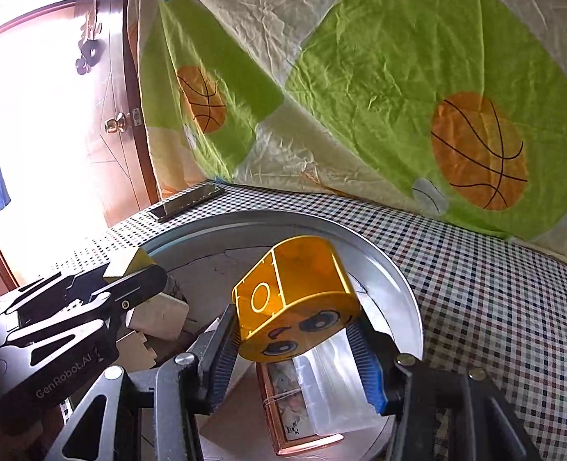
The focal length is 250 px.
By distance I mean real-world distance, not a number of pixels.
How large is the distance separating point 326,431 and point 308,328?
8.0 cm

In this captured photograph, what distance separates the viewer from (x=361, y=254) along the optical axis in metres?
0.217

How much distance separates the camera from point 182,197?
1.695ft

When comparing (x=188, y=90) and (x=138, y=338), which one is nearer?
(x=138, y=338)

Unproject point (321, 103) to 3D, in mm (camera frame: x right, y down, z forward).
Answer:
(57, -197, 353)

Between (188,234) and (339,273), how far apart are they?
21.8 centimetres

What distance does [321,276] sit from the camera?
0.309 ft

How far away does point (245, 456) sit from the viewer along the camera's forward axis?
111mm

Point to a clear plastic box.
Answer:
[332,385]

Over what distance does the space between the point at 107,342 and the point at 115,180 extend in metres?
0.990

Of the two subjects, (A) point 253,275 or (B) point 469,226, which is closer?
(A) point 253,275

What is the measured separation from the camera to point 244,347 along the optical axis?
9.9 cm

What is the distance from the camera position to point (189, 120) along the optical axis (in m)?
0.510

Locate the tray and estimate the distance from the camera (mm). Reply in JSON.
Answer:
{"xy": [397, 286], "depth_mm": 171}

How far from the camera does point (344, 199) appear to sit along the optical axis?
0.433 m

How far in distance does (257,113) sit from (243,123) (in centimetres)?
3.6

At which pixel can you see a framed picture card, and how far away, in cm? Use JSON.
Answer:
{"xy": [286, 405], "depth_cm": 12.9}

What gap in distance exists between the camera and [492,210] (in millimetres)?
270

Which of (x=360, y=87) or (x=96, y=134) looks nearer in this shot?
(x=360, y=87)

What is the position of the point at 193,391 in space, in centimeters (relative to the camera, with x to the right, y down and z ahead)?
(-2.9, 4.9, 6.3)
